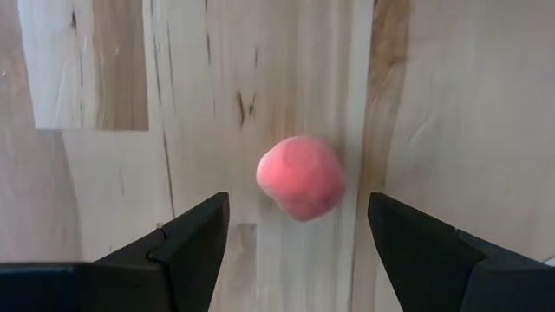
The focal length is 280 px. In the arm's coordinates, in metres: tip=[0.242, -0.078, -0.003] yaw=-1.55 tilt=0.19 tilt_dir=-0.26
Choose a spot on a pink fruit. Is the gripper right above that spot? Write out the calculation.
Pink fruit: pixel (302, 176)
Where the gripper would land: (305, 207)
Error right in the image: about -0.002 m
Error up in the image: about 0.013 m
Image right, in the arm's axes = (cos(yaw), sin(yaw)) = (cos(-1.55), sin(-1.55)) = (0.021, -1.000)
Image up, in the arm's axes = (-sin(yaw), cos(yaw)) = (1.000, 0.021)
Move = error right * image right + error up * image up = -0.002 * (0.021, -1.000) + 0.013 * (1.000, 0.021) = (0.013, 0.002) m
Target = tip + move = (0.242, -0.078) + (0.013, 0.002) = (0.255, -0.076) m
Length of the move = sqrt(0.013^2 + 0.002^2) = 0.013 m
Lined up (within 0.02 m)? 0.013 < 0.02, so yes
